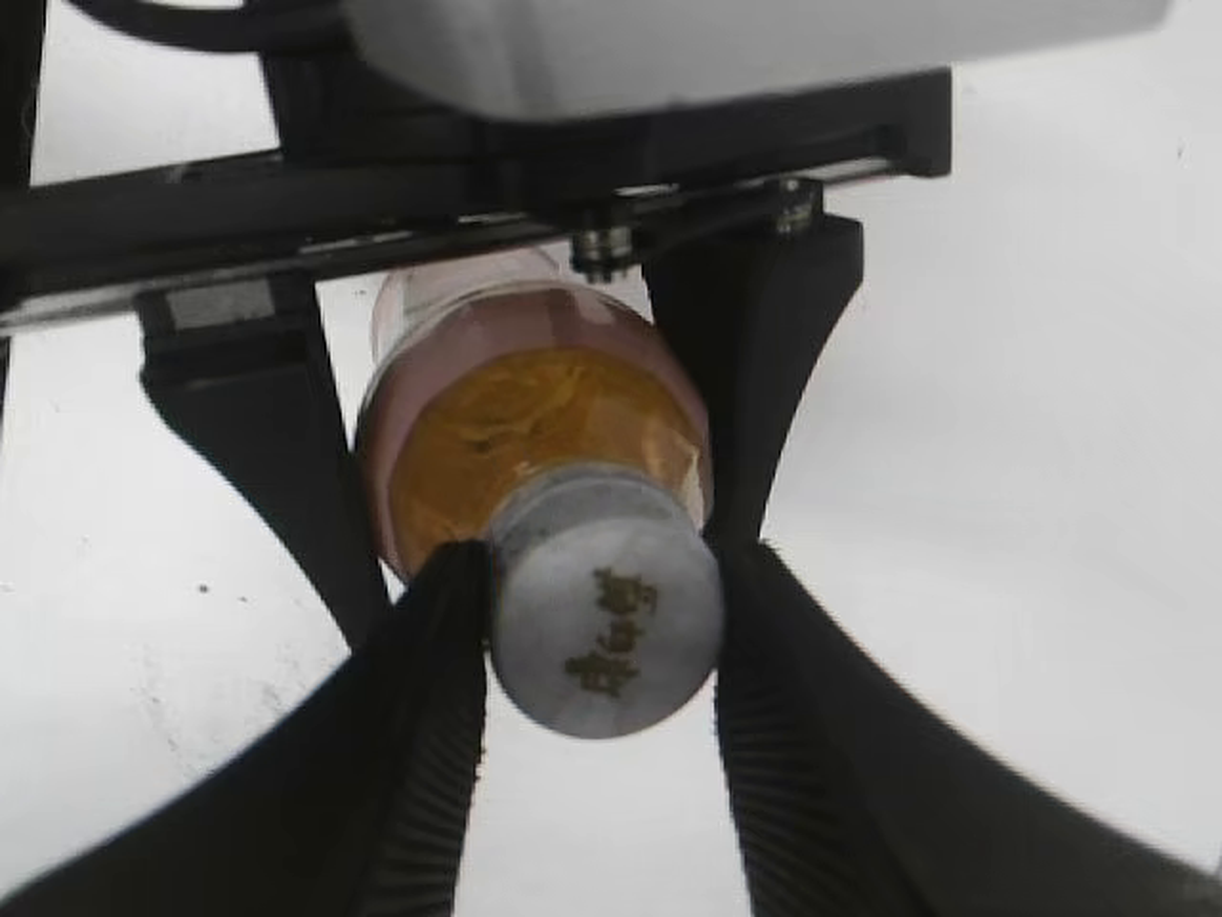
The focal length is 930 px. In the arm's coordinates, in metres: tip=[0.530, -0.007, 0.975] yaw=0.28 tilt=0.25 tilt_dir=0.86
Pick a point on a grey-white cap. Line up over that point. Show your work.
Grey-white cap: pixel (606, 623)
Going straight down, the gripper lands at: (606, 619)
Error right in the picture ≈ -0.003 m
Error up in the picture ≈ 0.007 m
Picture right, in the arm's axes = (cos(yaw), sin(yaw)) = (cos(0.28), sin(0.28)) = (0.961, 0.276)
Picture up, in the arm's axes = (-sin(yaw), cos(yaw)) = (-0.276, 0.961)
Move = error right × picture right + error up × picture up = -0.003 × (0.961, 0.276) + 0.007 × (-0.276, 0.961) = (-0.005, 0.006) m
Target = tip + move = (0.530, -0.007) + (-0.005, 0.006) = (0.525, -0.001) m
Distance to move = √((-0.005)² + 0.006²) = 0.008 m
Lined up before moving (within 0.02 m)? 0.008 < 0.02, so yes
